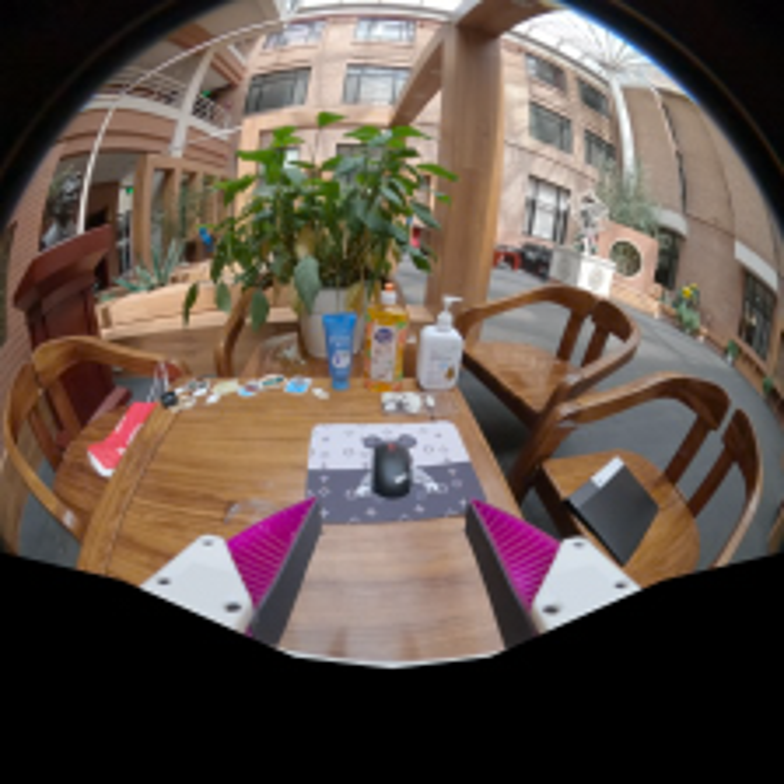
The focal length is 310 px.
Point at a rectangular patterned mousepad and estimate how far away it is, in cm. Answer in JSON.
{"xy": [446, 477], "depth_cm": 44.7}
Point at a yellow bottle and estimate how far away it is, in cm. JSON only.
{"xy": [386, 334], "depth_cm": 57.6}
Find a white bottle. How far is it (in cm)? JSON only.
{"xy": [439, 355], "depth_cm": 61.5}
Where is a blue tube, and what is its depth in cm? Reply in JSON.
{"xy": [337, 327], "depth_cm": 57.7}
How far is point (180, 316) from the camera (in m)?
1.627
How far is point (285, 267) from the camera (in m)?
0.859
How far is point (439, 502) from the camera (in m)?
0.407
